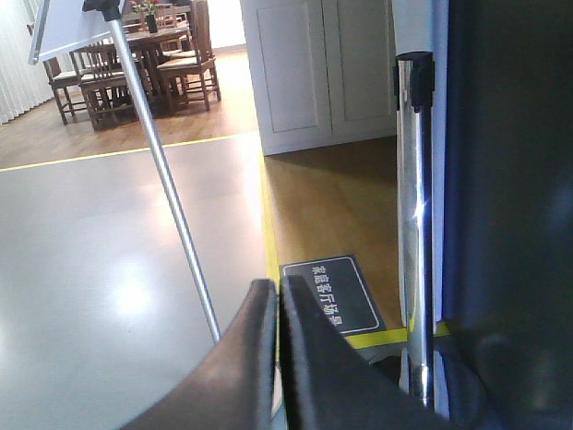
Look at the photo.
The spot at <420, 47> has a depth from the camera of 0.99 metres.
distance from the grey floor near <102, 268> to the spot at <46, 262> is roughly 0.33 metres
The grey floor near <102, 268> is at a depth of 1.98 metres.
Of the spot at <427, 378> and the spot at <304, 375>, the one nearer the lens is the spot at <304, 375>.
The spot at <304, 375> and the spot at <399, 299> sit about 1.53 metres from each other.
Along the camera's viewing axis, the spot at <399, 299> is 1.54 metres out.
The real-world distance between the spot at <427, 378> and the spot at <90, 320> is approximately 1.17 metres.
